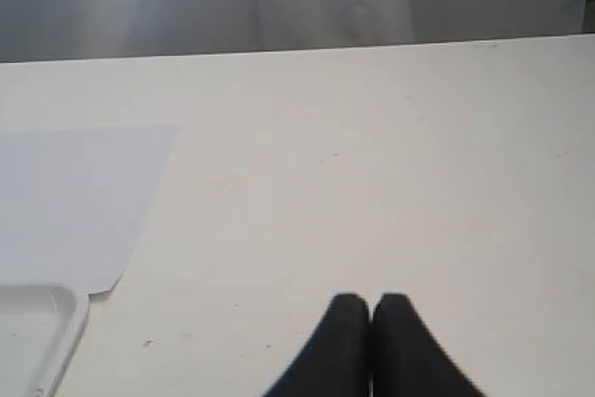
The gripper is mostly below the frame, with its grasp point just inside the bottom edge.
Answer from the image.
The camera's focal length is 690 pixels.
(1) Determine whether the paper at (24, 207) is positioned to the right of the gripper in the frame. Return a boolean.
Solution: false
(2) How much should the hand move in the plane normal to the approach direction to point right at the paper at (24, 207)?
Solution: 22.7 centimetres to the left; 10.2 centimetres down
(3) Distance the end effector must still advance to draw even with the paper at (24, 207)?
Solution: 34.3 centimetres
